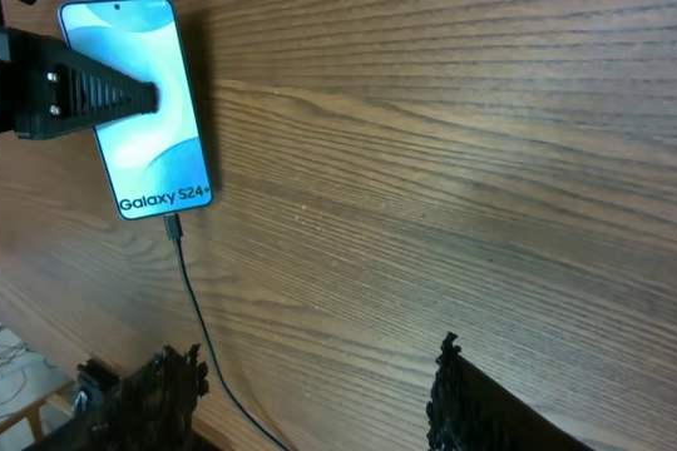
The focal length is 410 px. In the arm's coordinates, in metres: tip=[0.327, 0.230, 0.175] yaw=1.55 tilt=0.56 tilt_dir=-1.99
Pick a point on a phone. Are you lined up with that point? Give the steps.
Phone: at (123, 31)
Where the gripper would land: (469, 223)
Offset right in the picture ≈ -0.232 m
Offset up in the picture ≈ 0.124 m
Picture right, in the arm's axes = (cos(yaw), sin(yaw)) = (cos(1.55), sin(1.55)) = (0.021, 1.000)
Picture up, in the arm's axes = (-sin(yaw), cos(yaw)) = (-1.000, 0.021)
Move = offset right × picture right + offset up × picture up = -0.232 × (0.021, 1.000) + 0.124 × (-1.000, 0.021) = (-0.129, -0.229) m
Target = tip + move = (0.327, 0.230) + (-0.129, -0.229) = (0.198, 0.001) m
Length of the move = √((-0.129)² + (-0.229)²) = 0.263 m
Lined up (within 0.02 m)? 0.263 ≥ 0.02, so no
